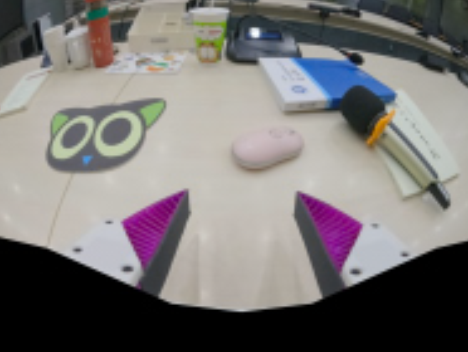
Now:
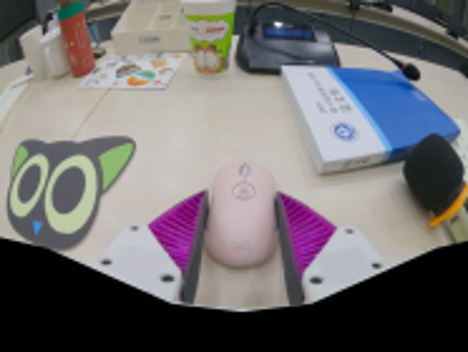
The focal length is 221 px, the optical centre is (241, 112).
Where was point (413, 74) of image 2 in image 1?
[358, 59]
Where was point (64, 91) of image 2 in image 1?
[90, 77]
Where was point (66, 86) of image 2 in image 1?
[92, 73]
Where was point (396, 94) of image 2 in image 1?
[341, 72]
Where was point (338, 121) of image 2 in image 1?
[295, 85]
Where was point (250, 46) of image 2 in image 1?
[236, 45]
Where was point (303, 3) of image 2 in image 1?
[277, 12]
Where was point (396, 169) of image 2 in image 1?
[338, 114]
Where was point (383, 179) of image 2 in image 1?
[329, 118]
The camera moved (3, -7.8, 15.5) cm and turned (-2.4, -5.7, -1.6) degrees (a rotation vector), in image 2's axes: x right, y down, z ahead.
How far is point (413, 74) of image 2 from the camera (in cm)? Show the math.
Match in image 1: (358, 59)
Lens distortion: too large to triangulate
Depth by eye ≈ 31.8 cm
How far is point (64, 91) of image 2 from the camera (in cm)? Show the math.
Match in image 1: (90, 77)
Lens distortion: too large to triangulate
Depth by eye ≈ 34.1 cm
